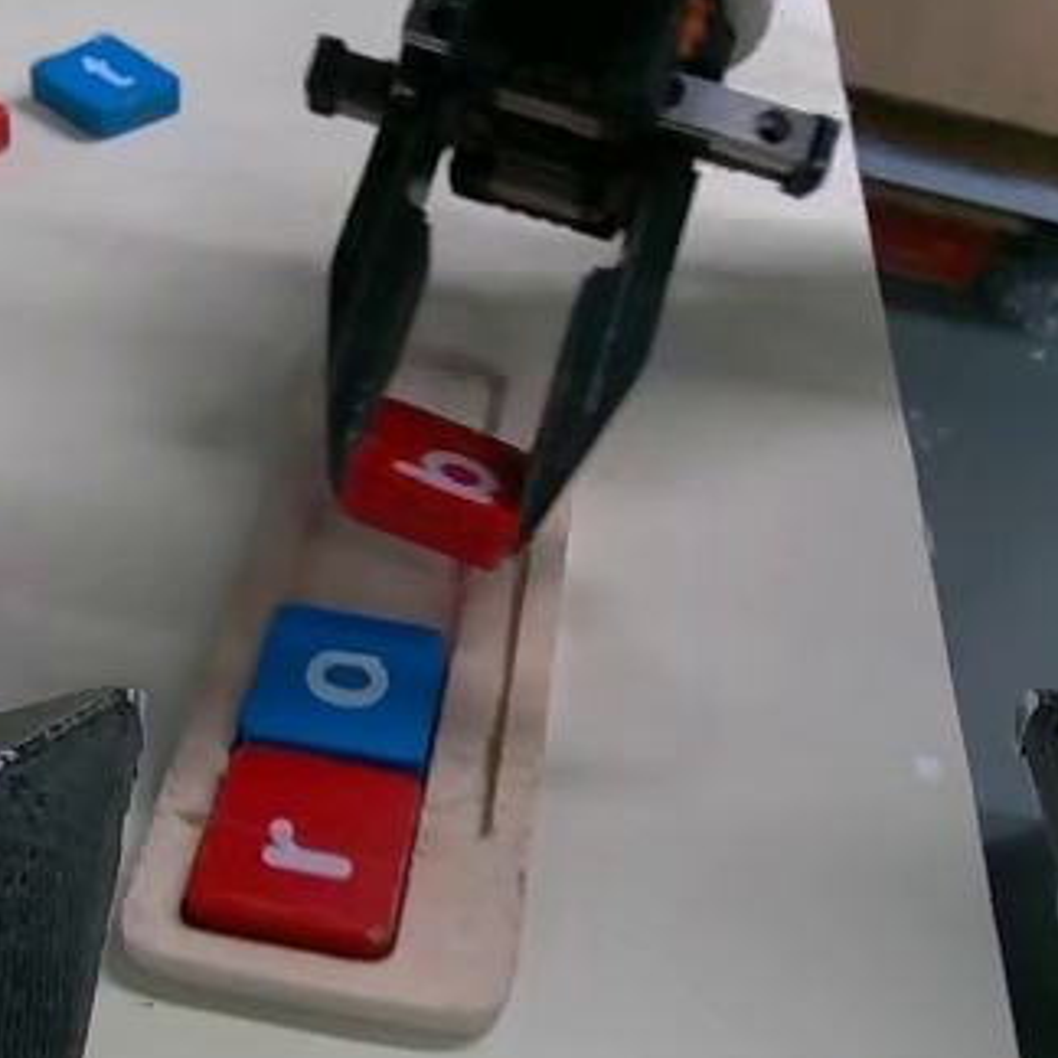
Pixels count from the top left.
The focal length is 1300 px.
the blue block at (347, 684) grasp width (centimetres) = 3.3
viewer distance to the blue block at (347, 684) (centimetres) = 23.4
